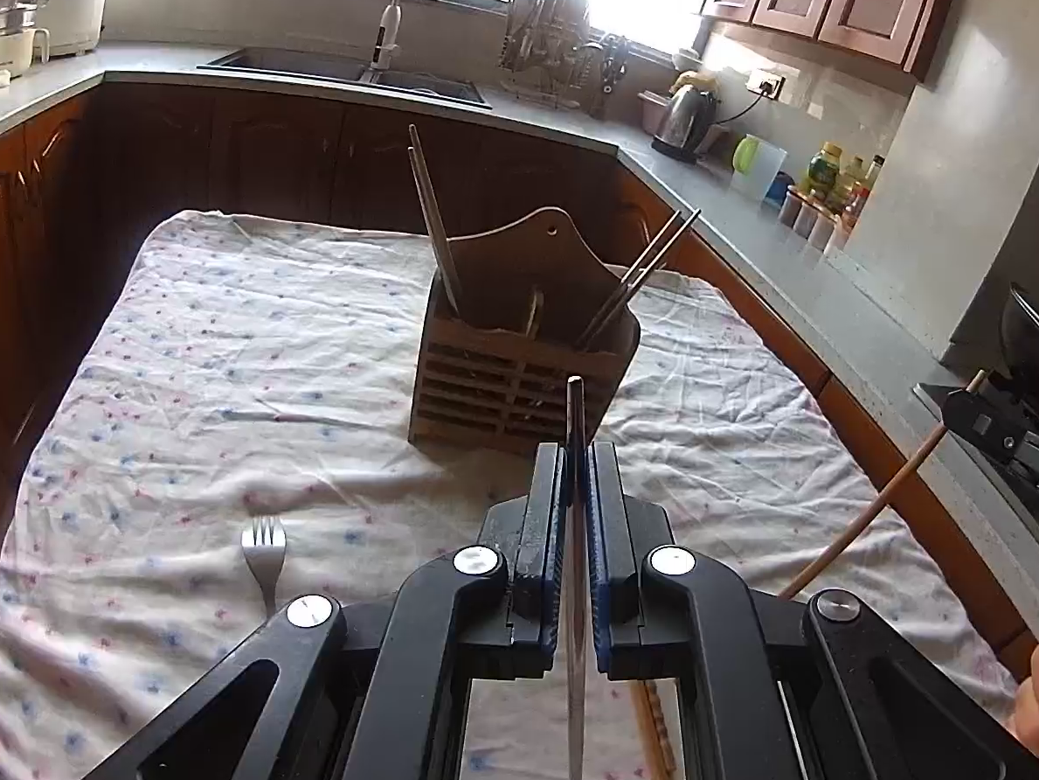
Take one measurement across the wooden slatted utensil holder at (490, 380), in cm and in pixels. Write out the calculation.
Real span: about 18.7 cm
Edges: (515, 452), (547, 208)
Span in the image = sqrt((547 - 515)^2 + (452 - 208)^2) = 246 px
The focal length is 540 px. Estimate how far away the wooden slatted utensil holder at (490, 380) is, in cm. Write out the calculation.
Depth = focal length * real span / span in the image = 540 * 18.7 / 246 = 41.0 cm
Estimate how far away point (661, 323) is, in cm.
69.5
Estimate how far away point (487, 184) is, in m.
1.367
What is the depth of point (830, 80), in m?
1.370
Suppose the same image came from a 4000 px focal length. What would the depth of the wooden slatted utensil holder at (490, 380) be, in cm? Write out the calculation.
Depth = focal length * real span / span in the image = 4000 * 18.7 / 246 = 304.1 cm
